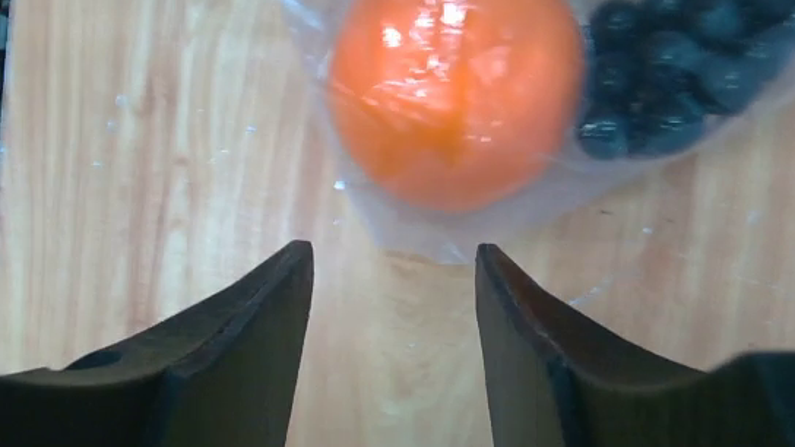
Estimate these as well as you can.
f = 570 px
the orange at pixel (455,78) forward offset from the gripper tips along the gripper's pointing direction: 4.4 centimeters
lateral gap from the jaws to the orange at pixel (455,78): 1.7 centimeters right
